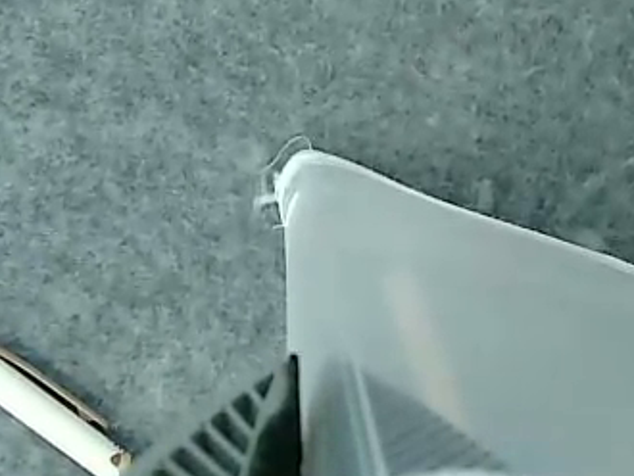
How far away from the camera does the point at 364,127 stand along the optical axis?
0.858 ft

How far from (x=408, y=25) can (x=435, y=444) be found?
18.1cm

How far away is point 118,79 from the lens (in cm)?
26.3

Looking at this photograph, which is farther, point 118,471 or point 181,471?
point 118,471

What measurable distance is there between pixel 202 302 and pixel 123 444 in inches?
1.87

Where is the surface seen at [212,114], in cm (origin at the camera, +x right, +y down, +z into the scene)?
(-3.1, -3.6, 26.2)

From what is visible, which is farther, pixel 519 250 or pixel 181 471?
pixel 519 250

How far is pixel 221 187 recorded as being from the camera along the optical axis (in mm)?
261

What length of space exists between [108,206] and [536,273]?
0.422 ft

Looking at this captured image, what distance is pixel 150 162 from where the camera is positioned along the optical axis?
26.1 cm

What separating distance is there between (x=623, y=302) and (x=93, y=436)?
16.2 cm

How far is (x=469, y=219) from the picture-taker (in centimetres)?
26.4

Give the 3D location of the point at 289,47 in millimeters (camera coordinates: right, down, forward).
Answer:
(-8, -56, 263)

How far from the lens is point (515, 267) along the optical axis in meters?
0.257

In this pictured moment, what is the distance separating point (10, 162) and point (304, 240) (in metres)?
0.088

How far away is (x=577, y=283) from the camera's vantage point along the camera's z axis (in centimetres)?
25.8

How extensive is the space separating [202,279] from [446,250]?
0.240ft

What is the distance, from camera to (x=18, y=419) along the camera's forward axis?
0.826 feet

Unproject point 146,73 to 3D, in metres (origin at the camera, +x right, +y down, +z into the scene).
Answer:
(-0.049, -0.048, 0.262)

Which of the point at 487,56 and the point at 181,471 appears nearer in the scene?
the point at 181,471

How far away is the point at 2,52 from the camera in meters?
0.263
